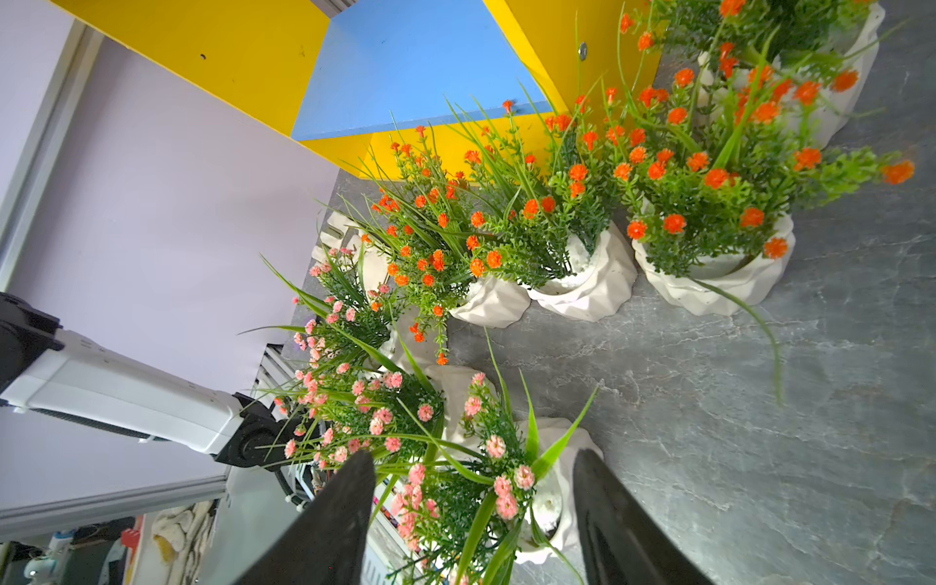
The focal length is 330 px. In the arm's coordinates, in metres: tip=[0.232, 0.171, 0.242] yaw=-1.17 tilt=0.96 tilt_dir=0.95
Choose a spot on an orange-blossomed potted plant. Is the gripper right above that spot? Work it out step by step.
Orange-blossomed potted plant: pixel (551, 242)
Where the gripper would land: (641, 425)
Offset right in the picture: about -0.013 m
Offset up in the picture: about 0.110 m
Picture right, in the arm's axes = (cos(yaw), sin(yaw)) = (cos(-1.17), sin(-1.17)) = (0.390, -0.921)
Picture up, in the arm's axes = (-sin(yaw), cos(yaw)) = (0.921, 0.390)
Move = offset right * picture right + offset up * picture up = -0.013 * (0.390, -0.921) + 0.110 * (0.921, 0.390) = (0.096, 0.055) m
Target = tip + move = (0.232, 0.171) + (0.096, 0.055) = (0.328, 0.226) m
Distance to move = sqrt(0.096^2 + 0.055^2) = 0.111 m
Lined up (within 0.02 m)? 0.111 >= 0.02, so no
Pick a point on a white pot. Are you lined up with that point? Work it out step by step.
White pot: pixel (749, 283)
Where the gripper would land: (641, 425)
Offset right in the picture: about 0.084 m
Offset up in the picture: about 0.082 m
Picture right, in the arm's axes = (cos(yaw), sin(yaw)) = (cos(-1.17), sin(-1.17)) = (0.390, -0.921)
Picture up, in the arm's axes = (-sin(yaw), cos(yaw)) = (0.921, 0.390)
Move = offset right * picture right + offset up * picture up = 0.084 * (0.390, -0.921) + 0.082 * (0.921, 0.390) = (0.108, -0.045) m
Target = tip + move = (0.232, 0.171) + (0.108, -0.045) = (0.340, 0.126) m
Distance to move = sqrt(0.108^2 + (-0.045)^2) = 0.117 m
Lined up (within 0.02 m)? 0.117 >= 0.02, so no
